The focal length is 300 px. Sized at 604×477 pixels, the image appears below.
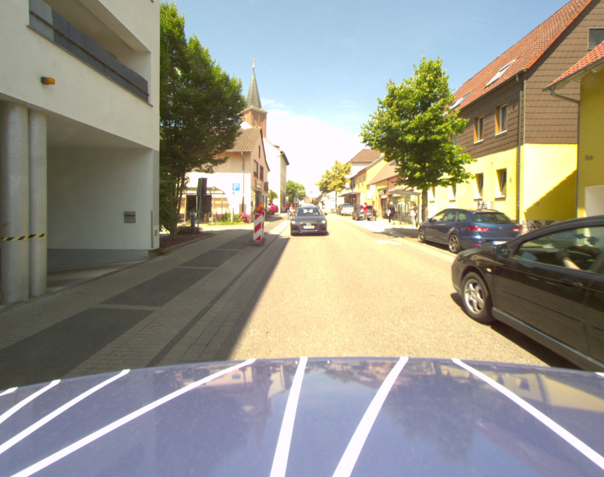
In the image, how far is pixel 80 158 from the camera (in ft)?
25.6

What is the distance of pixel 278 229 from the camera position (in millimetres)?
19451

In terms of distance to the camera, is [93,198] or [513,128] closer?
[93,198]

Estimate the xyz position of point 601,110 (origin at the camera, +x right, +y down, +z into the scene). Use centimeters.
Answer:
(904, -385, 852)

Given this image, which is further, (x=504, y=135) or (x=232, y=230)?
(x=232, y=230)

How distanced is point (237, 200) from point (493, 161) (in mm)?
16477

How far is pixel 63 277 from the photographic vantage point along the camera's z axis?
739cm

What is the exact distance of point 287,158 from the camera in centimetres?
5334

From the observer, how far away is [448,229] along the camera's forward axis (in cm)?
991

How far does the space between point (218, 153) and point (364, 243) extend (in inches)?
287

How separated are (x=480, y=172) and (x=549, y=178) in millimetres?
3407

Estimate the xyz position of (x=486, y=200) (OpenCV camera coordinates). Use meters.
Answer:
(9.17, -1.92, 14.58)

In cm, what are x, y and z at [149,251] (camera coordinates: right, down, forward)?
(-406, 32, 801)

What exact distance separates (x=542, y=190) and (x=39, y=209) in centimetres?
1591

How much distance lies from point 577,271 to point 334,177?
53.6 m

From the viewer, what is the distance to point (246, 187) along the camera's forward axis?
22536 mm

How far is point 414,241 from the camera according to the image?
14.2m

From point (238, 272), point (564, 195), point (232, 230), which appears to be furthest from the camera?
point (232, 230)

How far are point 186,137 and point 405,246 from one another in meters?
9.44

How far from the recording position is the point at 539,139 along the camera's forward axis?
1170 cm

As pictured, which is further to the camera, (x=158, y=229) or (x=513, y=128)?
(x=513, y=128)

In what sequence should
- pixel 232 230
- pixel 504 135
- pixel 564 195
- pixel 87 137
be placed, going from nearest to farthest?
pixel 87 137 → pixel 564 195 → pixel 504 135 → pixel 232 230

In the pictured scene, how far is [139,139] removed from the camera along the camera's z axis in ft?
23.5
